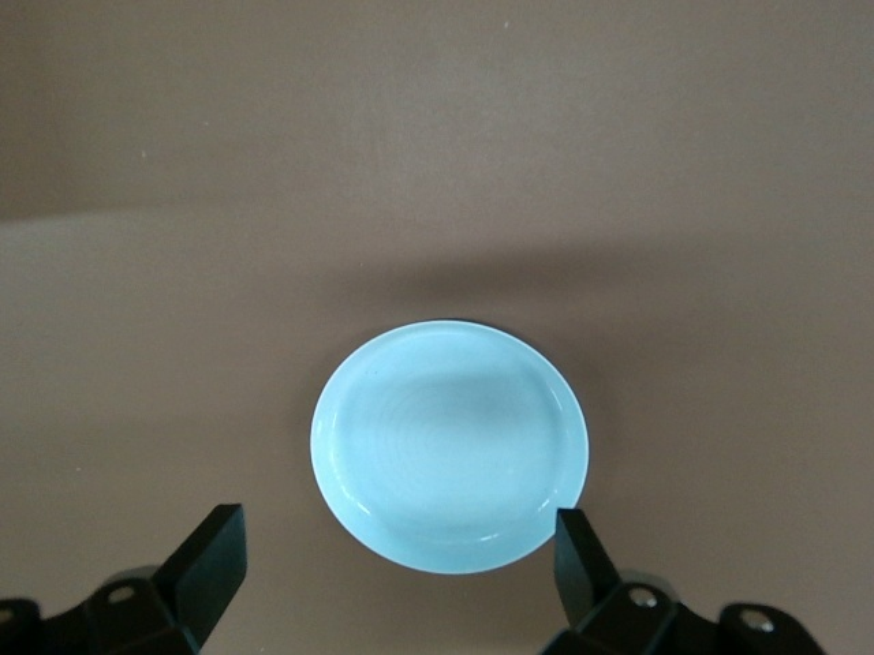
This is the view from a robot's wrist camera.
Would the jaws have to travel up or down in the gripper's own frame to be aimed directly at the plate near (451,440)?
down
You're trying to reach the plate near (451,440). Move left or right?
right
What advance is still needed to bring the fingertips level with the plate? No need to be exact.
0.20 m
